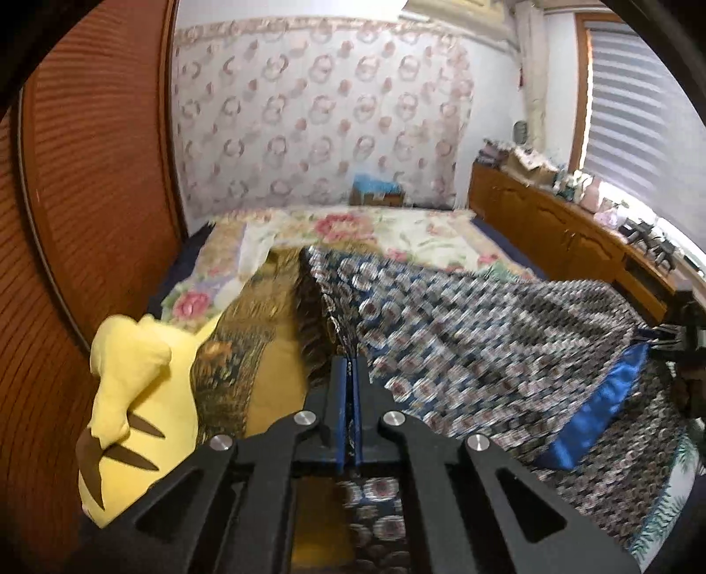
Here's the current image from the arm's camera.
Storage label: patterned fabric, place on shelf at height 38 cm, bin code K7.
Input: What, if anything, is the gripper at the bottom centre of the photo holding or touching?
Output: The gripper appears to be pinching the edge of a dark patterned fabric.
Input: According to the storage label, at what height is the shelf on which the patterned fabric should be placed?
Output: The label states that the shelf is at a height of 38 cm.
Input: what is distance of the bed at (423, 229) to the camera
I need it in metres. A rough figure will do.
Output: 1.21
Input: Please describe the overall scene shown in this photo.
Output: The photo shows a bedroom in which a dark patterned fabric with a blue strip is stretched out in front of a bed with a floral cover. A yellow plush item lies to the left beside reddish-brown slatted panels, while a wooden cabinet topped with assorted items stands beneath a window on the right. Black gripper jaws are visible in the foreground, and a patterned cloth covers the far wall.
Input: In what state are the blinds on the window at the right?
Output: Mostly lowered
